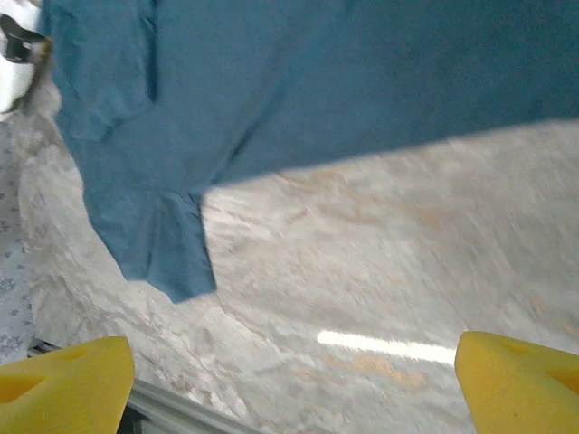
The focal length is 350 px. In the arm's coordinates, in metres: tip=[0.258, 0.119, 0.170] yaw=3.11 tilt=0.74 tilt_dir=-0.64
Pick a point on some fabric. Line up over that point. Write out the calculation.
Fabric: pixel (192, 95)
Where the gripper would land: (445, 262)
Offset right in the image: about -0.227 m
Offset up in the image: about 0.144 m
Image right, in the arm's axes = (cos(yaw), sin(yaw)) = (cos(3.11), sin(3.11)) = (-1.000, 0.032)
Image up, in the arm's axes = (-sin(yaw), cos(yaw)) = (-0.032, -1.000)
Move = offset right * image right + offset up * image up = -0.227 * (-1.000, 0.032) + 0.144 * (-0.032, -1.000) = (0.222, -0.151) m
Target = tip + move = (0.258, 0.119) + (0.222, -0.151) = (0.480, -0.032) m
Distance to move = sqrt(0.222^2 + (-0.151)^2) = 0.268 m
Lined up to begin with (within 0.02 m)? 0.268 >= 0.02, so no
